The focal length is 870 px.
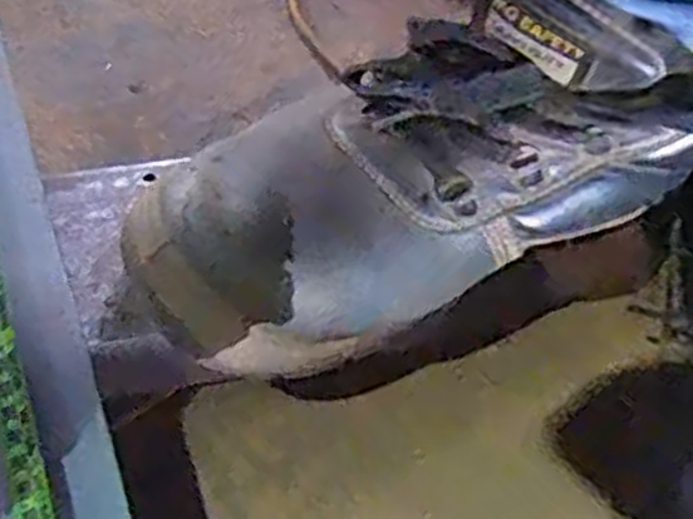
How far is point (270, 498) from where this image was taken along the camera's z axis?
0.384 metres

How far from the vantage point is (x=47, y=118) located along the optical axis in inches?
19.29

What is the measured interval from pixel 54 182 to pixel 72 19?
8.43 inches

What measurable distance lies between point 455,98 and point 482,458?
165mm

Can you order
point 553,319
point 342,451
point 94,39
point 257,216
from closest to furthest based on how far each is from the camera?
point 257,216 < point 342,451 < point 553,319 < point 94,39

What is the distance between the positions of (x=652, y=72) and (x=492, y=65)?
0.168 feet

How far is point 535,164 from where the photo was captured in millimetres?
356

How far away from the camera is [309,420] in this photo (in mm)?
411

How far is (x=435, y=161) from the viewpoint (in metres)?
0.347

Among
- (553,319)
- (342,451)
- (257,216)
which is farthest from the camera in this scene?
(553,319)

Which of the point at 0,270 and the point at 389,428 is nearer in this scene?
the point at 0,270

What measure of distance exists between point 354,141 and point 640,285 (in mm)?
195

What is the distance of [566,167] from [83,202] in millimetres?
204

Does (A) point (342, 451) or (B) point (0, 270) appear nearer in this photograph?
(B) point (0, 270)

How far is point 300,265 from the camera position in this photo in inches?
12.66

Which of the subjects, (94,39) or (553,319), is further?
(94,39)

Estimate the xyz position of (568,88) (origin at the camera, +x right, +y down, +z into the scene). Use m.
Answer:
(0.074, -0.062, 0.334)

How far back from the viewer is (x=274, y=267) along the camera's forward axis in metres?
0.316

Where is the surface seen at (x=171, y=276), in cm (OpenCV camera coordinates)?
(-6.3, 0.6, 31.2)

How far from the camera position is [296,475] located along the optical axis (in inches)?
15.49

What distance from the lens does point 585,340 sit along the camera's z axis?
47.3 cm

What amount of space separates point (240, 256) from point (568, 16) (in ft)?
0.447

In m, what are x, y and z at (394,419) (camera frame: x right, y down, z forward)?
(0.018, 0.070, 0.425)
